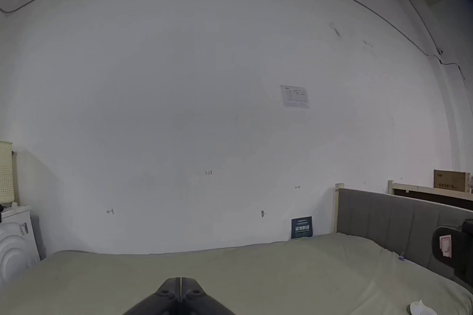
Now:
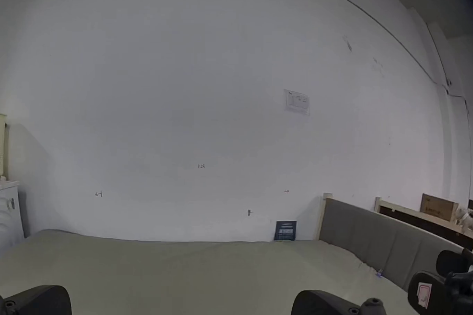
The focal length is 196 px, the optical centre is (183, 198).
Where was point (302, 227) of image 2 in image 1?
[317, 222]
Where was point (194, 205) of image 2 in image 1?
[206, 212]
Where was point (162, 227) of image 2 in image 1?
[176, 238]
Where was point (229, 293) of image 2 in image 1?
[249, 296]
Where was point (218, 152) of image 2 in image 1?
[224, 157]
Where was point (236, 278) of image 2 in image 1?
[256, 280]
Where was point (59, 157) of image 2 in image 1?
[68, 178]
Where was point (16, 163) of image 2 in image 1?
[26, 188]
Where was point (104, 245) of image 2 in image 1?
[120, 261]
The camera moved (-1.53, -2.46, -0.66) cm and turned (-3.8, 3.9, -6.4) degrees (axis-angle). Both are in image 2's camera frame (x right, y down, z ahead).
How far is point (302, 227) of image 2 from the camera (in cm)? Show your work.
Match in image 1: (317, 222)
Lens distortion: too large to triangulate
Depth: about 127.7 cm
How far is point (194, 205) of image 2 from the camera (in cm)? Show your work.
Match in image 1: (206, 212)
Lens distortion: small
With the camera's turn undone = (206, 212) rotated by (3.8, -3.9, 6.4) degrees = (192, 201)
Parallax in y = 201 - 205 = -4 px, too small to triangulate
Depth: about 121.0 cm
